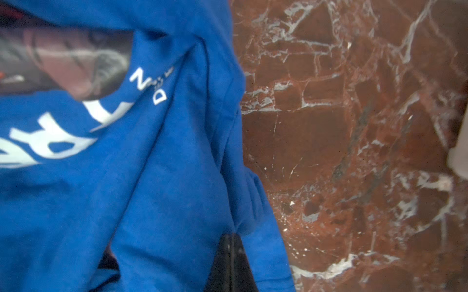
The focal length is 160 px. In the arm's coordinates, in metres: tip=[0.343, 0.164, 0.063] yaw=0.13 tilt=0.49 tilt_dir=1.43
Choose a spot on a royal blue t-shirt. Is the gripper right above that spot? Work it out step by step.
Royal blue t-shirt: pixel (124, 169)
Going straight down, the gripper lands at: (218, 206)
Gap right in the image ≈ -0.054 m
Gap up in the image ≈ 0.039 m
Image right, in the arm's axes = (cos(yaw), sin(yaw)) = (cos(0.13), sin(0.13)) = (0.992, 0.130)
Image up, in the arm's axes = (-sin(yaw), cos(yaw)) = (-0.130, 0.992)
Move = gap right × image right + gap up × image up = -0.054 × (0.992, 0.130) + 0.039 × (-0.130, 0.992) = (-0.059, 0.032) m
New position = tip + move = (0.343, 0.164) + (-0.059, 0.032) = (0.284, 0.196) m
Distance to move = √((-0.059)² + 0.032²) = 0.067 m
Lined up (within 0.02 m)? 0.067 ≥ 0.02, so no
